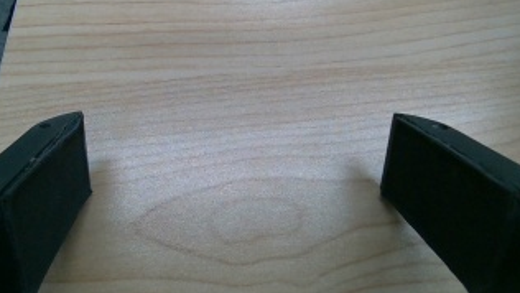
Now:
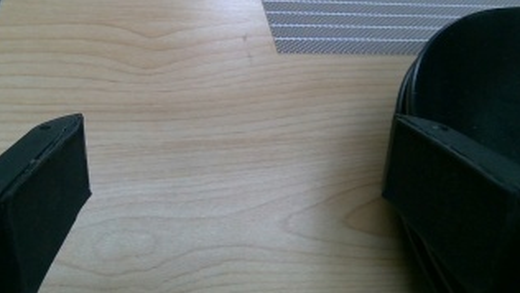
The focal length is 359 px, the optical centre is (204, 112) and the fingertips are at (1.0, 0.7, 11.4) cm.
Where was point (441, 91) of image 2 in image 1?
out of view
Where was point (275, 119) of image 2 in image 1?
[444, 37]
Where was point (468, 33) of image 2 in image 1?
out of view
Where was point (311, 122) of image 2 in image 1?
[500, 40]
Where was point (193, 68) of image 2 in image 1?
out of view
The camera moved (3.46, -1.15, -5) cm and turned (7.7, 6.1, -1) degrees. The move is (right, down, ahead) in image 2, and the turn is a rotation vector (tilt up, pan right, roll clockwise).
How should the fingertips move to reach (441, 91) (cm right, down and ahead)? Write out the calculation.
Match in image 1: out of view, so can't triangulate
Depth: about 17.4 cm
Right of the camera: about 11.7 cm
Down from the camera: about -1.0 cm
Offset = (right, down, depth) - fingertips = (11.7, -1.0, 17.4) - (1.0, 0.7, 11.4) = (10.7, -1.7, 6.0) cm
Is that point where the fingertips would close? no
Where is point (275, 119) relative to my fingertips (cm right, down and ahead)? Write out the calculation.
Match in image 1: (444, 37)
Lens distortion: small
With the camera's turn undone = (444, 37) rotated by (-7.7, -6.1, 1) degrees = (389, 93)
Disparity in x = 389 - 275 = 114 px
Pixels from centre = 389 - 204 = 185 px
Depth = (focal length * move right - pixels from centre * move ahead) / disparity = (359 * 3.46 - 185 * (-5)) / 114 = (1242.14 - (-925)) / 114 = 2167.14 / 114 = 19.0 cm
Right of the camera = (x - centre x) * depth / focal length = (275 - 204) * 19.0 / 359 = 3.8 cm
Down from the camera = (y - centre y) * depth / focal length = (119 - 112) * 19.0 / 359 = 0.4 cm
Offset = (right, down, depth) - fingertips = (3.8, 0.4, 19.0) - (1.0, 0.7, 11.4) = (2.8, -0.3, 7.6) cm
Is that point where the fingertips would close? no
